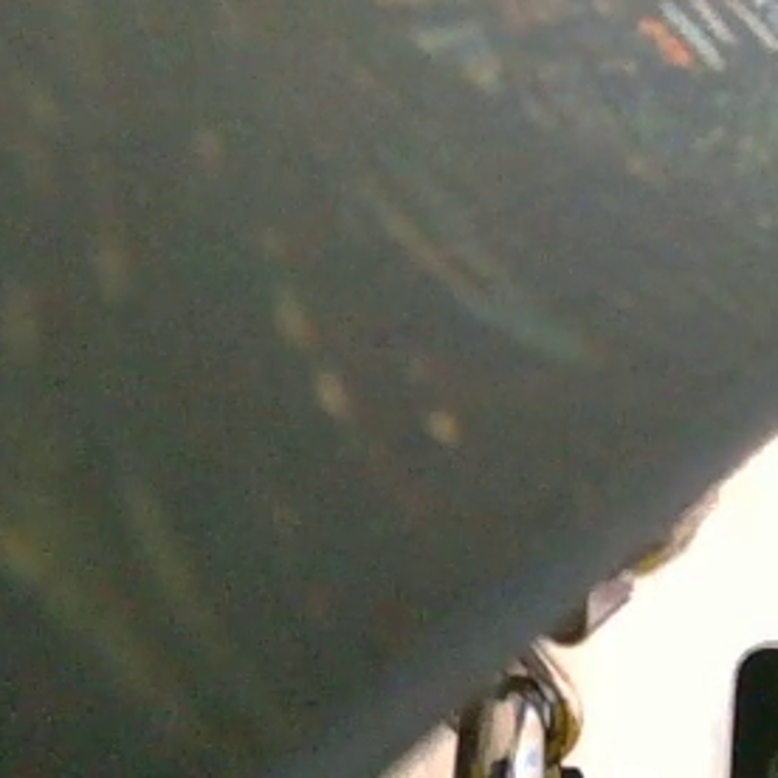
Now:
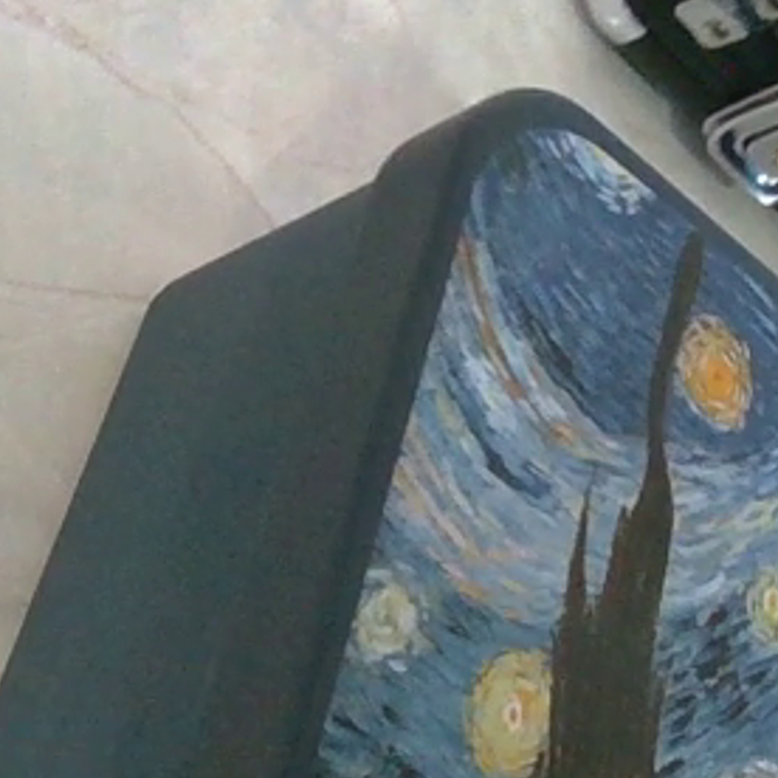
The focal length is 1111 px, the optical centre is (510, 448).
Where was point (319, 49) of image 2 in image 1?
out of view
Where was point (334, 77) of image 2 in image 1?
out of view
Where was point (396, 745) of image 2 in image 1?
out of view
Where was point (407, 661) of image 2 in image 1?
out of view
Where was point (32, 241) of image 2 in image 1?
out of view
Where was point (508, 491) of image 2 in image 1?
out of view
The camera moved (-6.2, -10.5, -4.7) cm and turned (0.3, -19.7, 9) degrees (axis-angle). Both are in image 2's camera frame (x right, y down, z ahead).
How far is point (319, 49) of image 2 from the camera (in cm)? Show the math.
In image 1: out of view, so can't triangulate
Estimated depth: about 19.4 cm
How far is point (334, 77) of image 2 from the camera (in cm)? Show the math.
In image 1: out of view, so can't triangulate
Estimated depth: about 19.5 cm
